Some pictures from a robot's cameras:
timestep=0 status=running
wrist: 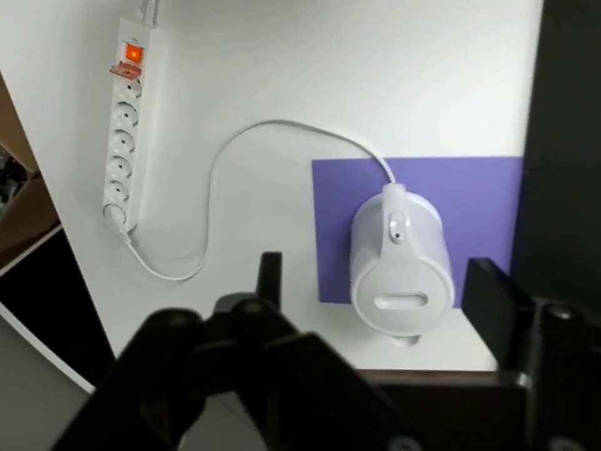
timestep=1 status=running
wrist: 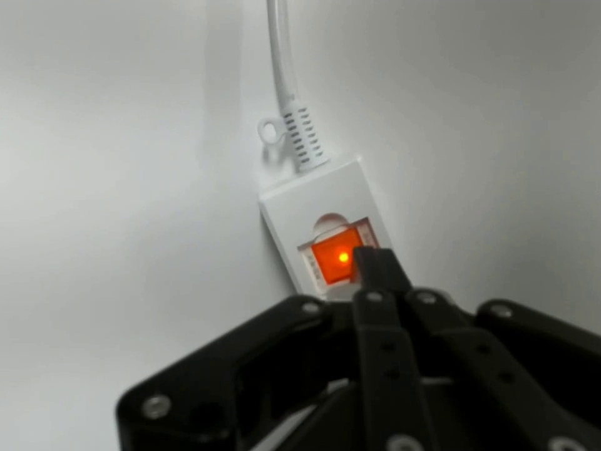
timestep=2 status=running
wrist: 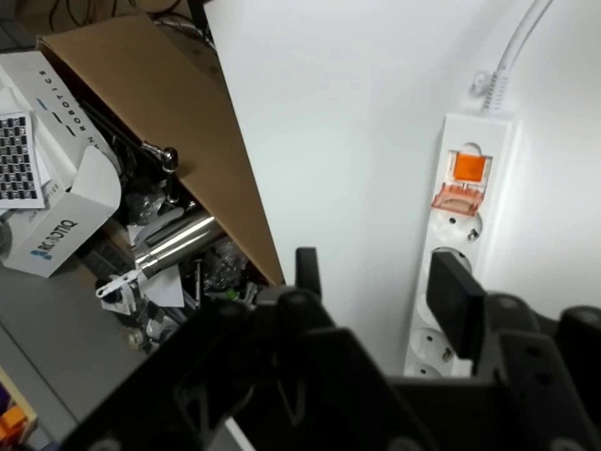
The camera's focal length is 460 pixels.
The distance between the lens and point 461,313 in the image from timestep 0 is 0.762 m.
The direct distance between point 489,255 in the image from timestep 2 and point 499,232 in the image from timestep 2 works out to 0.025 m.
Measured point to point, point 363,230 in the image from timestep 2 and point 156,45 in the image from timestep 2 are 0.934 m apart.
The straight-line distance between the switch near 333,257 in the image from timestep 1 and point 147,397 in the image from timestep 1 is 0.120 m.
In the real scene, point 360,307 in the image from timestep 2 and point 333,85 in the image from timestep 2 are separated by 0.237 m, point to point.
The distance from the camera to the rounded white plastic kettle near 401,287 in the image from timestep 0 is 0.572 m.
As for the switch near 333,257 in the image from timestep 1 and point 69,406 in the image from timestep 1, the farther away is point 69,406 in the image from timestep 1.
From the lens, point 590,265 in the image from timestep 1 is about 0.244 m away.
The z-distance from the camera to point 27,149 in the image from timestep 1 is 0.223 m.
